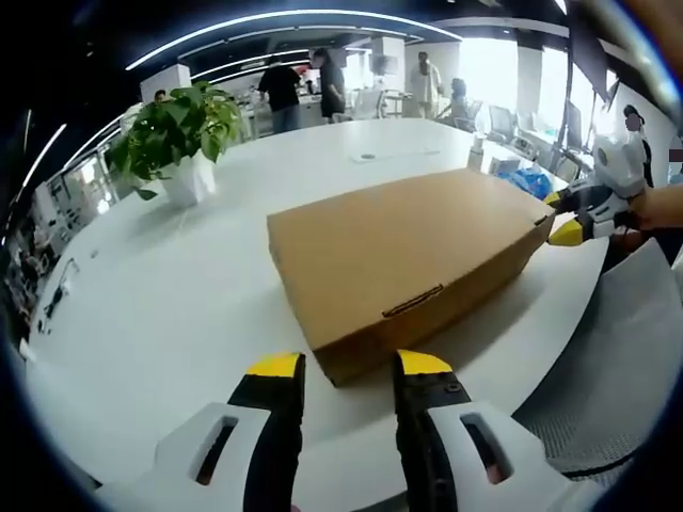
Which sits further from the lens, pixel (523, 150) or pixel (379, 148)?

pixel (523, 150)

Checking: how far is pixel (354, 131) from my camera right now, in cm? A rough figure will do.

83

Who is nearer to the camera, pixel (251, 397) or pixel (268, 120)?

pixel (251, 397)

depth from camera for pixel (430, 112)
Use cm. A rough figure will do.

334

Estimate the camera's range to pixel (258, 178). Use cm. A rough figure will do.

52

